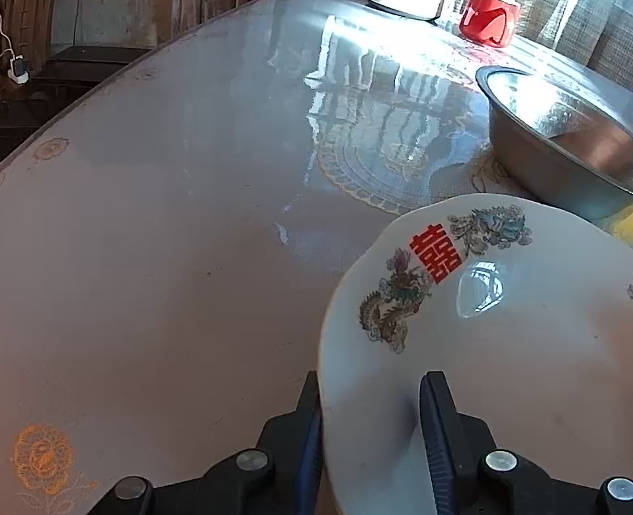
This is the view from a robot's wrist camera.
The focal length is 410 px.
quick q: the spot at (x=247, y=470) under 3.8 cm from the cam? No
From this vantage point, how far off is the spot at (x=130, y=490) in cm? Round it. ~7 cm
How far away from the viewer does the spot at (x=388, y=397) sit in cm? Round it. ~12 cm
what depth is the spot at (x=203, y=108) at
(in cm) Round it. ~27 cm
